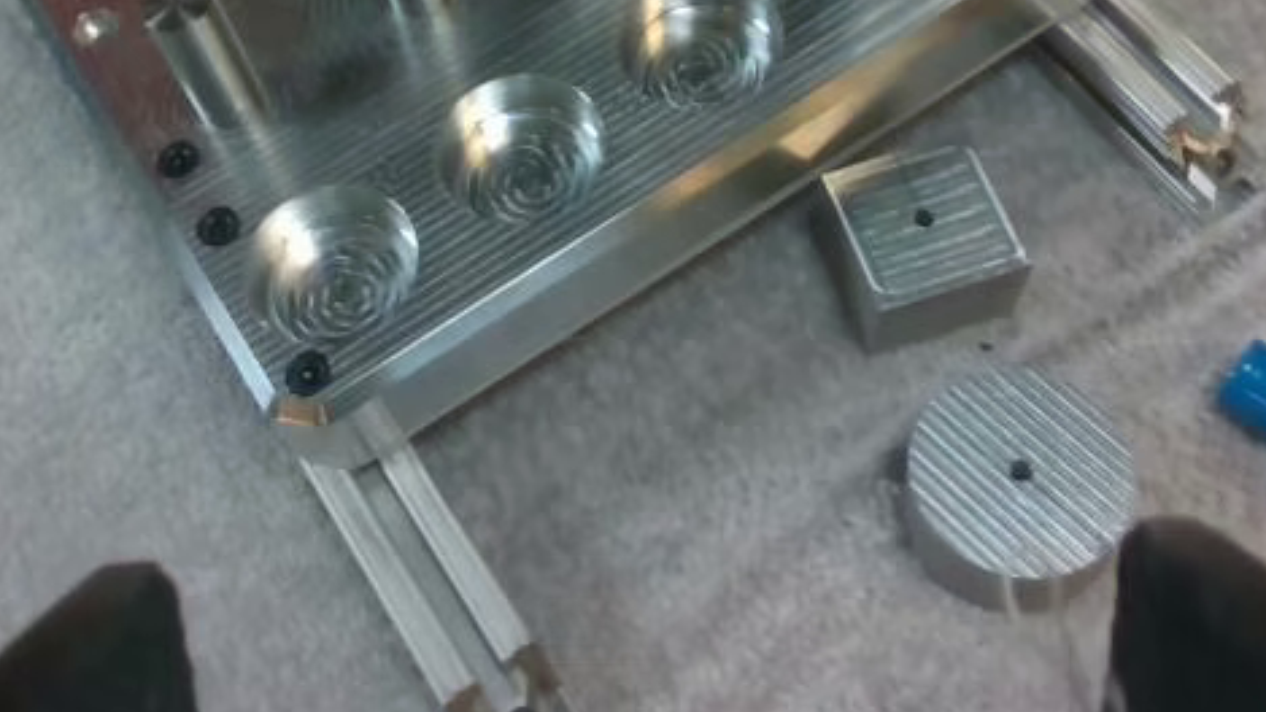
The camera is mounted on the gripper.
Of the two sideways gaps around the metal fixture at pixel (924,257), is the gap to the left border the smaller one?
no

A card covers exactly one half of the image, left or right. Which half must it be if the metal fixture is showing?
left

